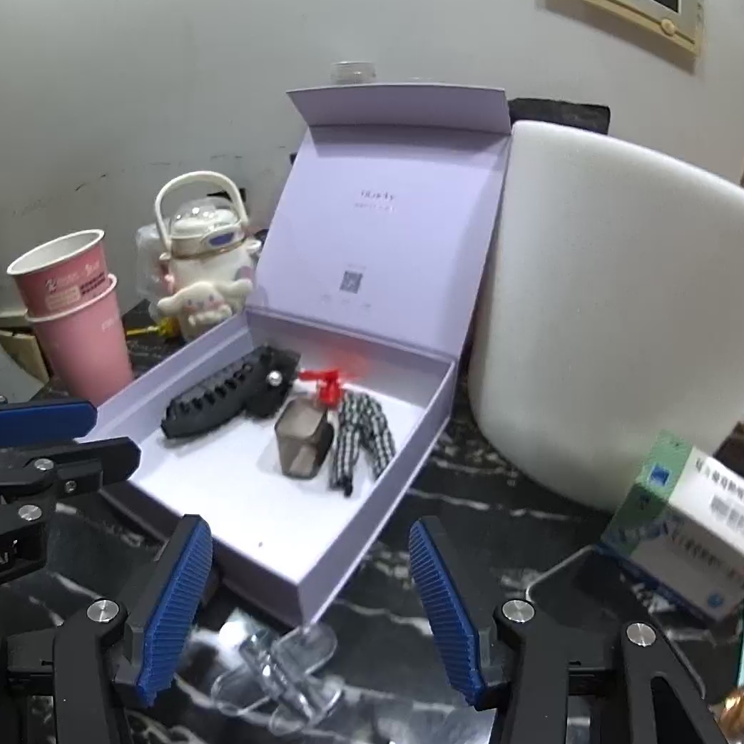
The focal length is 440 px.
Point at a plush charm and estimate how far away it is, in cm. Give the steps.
Pixel: (198, 305)
Endpoints: (197, 281), (218, 323)
Span in the image = sqrt((218 - 197)^2 + (323 - 281)^2) = 47 px
Physical span: about 4.6 cm
Depth = focal length * physical span / span in the image = 440 * 4.6 / 47 = 43.1 cm
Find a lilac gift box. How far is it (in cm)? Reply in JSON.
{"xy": [373, 260], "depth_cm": 37.2}
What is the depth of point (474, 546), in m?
0.269
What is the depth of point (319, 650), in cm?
22.3
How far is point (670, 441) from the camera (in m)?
0.200
